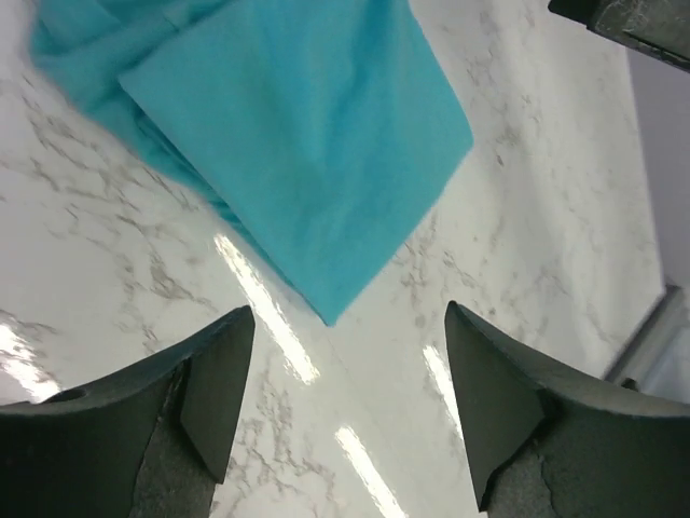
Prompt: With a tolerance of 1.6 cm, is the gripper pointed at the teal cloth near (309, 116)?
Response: No

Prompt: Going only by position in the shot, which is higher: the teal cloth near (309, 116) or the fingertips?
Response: The teal cloth near (309, 116)

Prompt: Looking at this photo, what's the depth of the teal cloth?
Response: 26.1 cm

